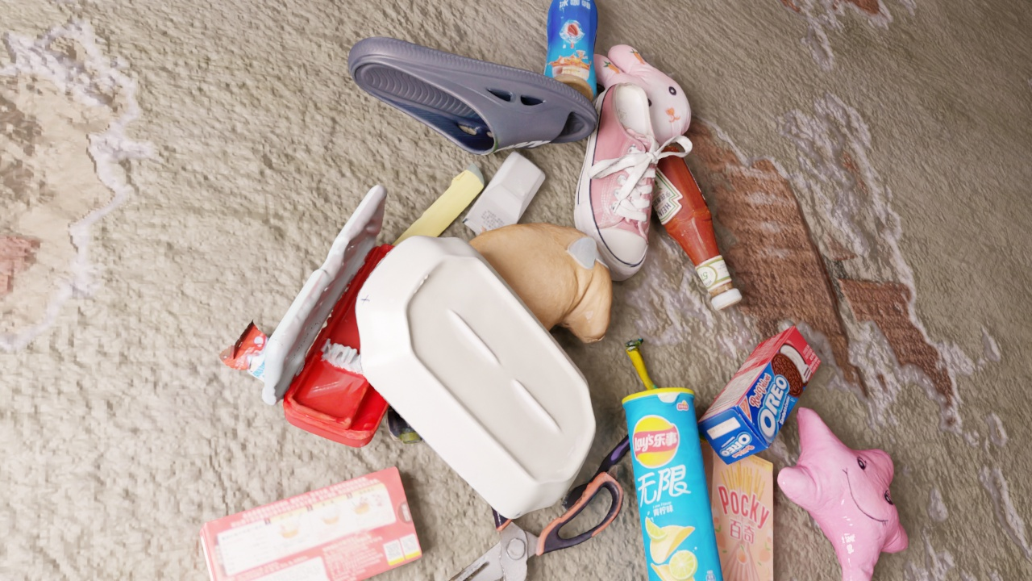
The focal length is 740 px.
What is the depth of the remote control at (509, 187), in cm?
79.3
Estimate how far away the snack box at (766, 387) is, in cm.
81.5
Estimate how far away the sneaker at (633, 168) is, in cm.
83.6
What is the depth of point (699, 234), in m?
0.863
